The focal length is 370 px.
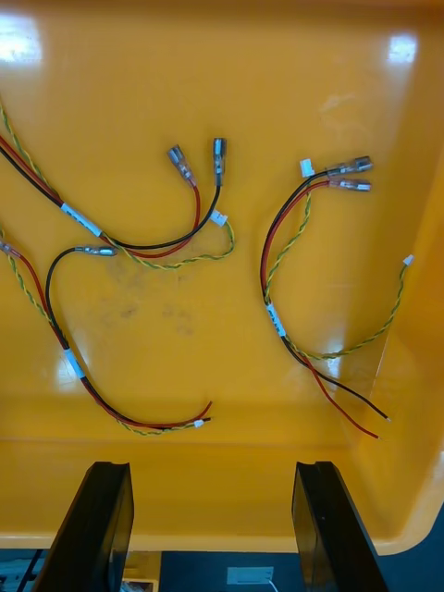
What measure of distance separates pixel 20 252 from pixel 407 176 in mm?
211

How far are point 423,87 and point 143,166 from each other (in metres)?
0.139

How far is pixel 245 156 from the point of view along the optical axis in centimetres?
18.2

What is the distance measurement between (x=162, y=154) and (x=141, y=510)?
0.689 ft

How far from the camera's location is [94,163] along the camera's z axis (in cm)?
18.2

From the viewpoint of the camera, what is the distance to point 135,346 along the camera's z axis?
0.231m

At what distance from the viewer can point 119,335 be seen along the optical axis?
0.227 m

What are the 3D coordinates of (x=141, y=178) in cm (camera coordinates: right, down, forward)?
(-3.7, -6.0, 18.6)

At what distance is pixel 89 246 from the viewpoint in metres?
0.200

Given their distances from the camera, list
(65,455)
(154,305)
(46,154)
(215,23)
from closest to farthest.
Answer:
(215,23) < (46,154) < (154,305) < (65,455)

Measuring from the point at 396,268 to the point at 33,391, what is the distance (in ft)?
0.801

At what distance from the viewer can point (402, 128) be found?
7.00 inches

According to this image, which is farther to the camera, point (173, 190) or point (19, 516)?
point (19, 516)

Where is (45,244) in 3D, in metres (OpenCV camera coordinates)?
(-0.092, -0.028, 0.200)

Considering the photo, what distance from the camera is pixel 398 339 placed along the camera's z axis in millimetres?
221

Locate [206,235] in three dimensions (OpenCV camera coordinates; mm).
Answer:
(-4, -33, 200)

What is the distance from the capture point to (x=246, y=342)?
231mm

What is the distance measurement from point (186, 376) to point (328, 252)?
0.120 metres

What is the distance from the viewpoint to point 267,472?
10.03 inches

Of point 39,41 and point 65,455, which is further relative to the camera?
point 65,455

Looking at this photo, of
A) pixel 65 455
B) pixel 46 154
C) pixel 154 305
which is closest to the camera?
pixel 46 154

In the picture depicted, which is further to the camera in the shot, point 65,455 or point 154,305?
point 65,455

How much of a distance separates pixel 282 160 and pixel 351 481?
0.719 feet
